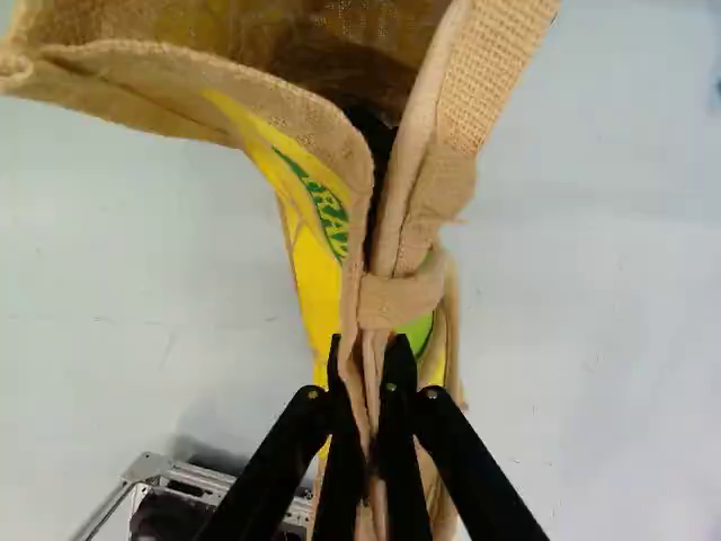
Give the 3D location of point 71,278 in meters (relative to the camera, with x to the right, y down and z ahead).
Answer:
(-0.530, -0.002, 0.470)

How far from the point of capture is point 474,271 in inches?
19.13

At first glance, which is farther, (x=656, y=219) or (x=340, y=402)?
(x=656, y=219)

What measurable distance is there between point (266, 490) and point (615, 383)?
2.405ft

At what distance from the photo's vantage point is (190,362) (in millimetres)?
511

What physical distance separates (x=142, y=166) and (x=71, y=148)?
0.394ft

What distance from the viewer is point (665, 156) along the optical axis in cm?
44.9

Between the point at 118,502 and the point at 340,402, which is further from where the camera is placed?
the point at 118,502

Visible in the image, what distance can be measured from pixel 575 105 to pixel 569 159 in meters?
0.08

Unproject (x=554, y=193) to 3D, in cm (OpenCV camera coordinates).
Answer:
(32.2, -15.0, 45.9)

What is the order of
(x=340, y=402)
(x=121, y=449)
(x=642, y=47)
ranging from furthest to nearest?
(x=121, y=449) → (x=642, y=47) → (x=340, y=402)

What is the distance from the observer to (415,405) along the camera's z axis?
124 millimetres

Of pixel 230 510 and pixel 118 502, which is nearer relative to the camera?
pixel 230 510

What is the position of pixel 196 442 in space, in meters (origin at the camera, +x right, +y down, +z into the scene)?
(-0.355, 0.336, 0.550)

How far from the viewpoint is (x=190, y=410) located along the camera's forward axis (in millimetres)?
534

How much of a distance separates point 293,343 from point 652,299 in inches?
27.60

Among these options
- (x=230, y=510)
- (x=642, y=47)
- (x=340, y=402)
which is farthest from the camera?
(x=642, y=47)

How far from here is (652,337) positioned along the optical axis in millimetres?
527

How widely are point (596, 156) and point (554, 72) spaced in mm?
153

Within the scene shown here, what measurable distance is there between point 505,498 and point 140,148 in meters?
0.60

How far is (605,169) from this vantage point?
452 mm

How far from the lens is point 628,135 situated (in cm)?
44.0

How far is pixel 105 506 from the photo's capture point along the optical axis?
0.40m
